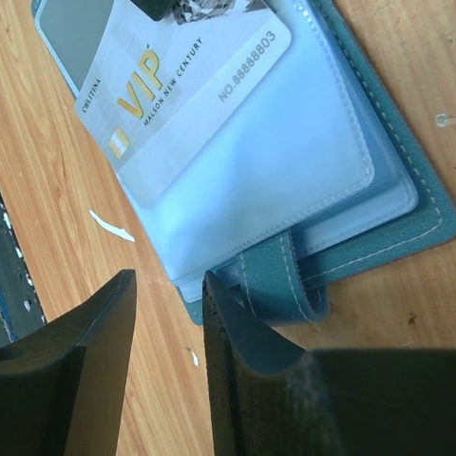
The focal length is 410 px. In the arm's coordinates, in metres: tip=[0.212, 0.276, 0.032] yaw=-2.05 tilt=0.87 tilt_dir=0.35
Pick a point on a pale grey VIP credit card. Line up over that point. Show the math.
Pale grey VIP credit card: pixel (182, 85)
Spot straight below the gripper: (182, 271)
Error right in the picture ~ 0.004 m
Error up in the picture ~ 0.066 m
Picture right, in the arm's axes = (cos(yaw), sin(yaw)) = (cos(-2.05), sin(-2.05)) = (-0.461, -0.887)
Picture up, in the arm's axes = (-sin(yaw), cos(yaw)) = (0.887, -0.461)
Move = error right * picture right + error up * picture up = 0.004 * (-0.461, -0.887) + 0.066 * (0.887, -0.461) = (0.057, -0.034) m
New position = tip + move = (0.212, 0.276) + (0.057, -0.034) = (0.269, 0.242) m
Distance to move = sqrt(0.057**2 + (-0.034)**2) = 0.066 m
Already lined up (within 0.02 m)? 0.066 >= 0.02, so no
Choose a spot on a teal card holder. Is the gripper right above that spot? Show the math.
Teal card holder: pixel (392, 215)
Spot straight below the gripper: (182, 271)
Error right in the picture ~ 0.071 m
Error up in the picture ~ 0.038 m
Picture right, in the arm's axes = (cos(yaw), sin(yaw)) = (cos(-2.05), sin(-2.05)) = (-0.461, -0.887)
Picture up, in the arm's axes = (-sin(yaw), cos(yaw)) = (0.887, -0.461)
Move = error right * picture right + error up * picture up = 0.071 * (-0.461, -0.887) + 0.038 * (0.887, -0.461) = (0.001, -0.080) m
New position = tip + move = (0.212, 0.276) + (0.001, -0.080) = (0.213, 0.196) m
Distance to move = sqrt(0.001**2 + (-0.080)**2) = 0.080 m
Lined up (within 0.02 m)? 0.080 >= 0.02, so no
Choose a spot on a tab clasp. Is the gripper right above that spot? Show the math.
Tab clasp: pixel (273, 285)
Spot straight below the gripper: (182, 271)
Error right in the picture ~ 0.044 m
Error up in the picture ~ 0.013 m, after correcting for the viewing angle (in raw pixels, the point is below the landing spot)
Picture right, in the arm's axes = (cos(yaw), sin(yaw)) = (cos(-2.05), sin(-2.05)) = (-0.461, -0.887)
Picture up, in the arm's axes = (-sin(yaw), cos(yaw)) = (0.887, -0.461)
Move = error right * picture right + error up * picture up = 0.044 * (-0.461, -0.887) + 0.013 * (0.887, -0.461) = (-0.009, -0.045) m
New position = tip + move = (0.212, 0.276) + (-0.009, -0.045) = (0.203, 0.231) m
Distance to move = sqrt((-0.009)**2 + (-0.045)**2) = 0.046 m
Lined up (within 0.02 m)? 0.046 >= 0.02, so no
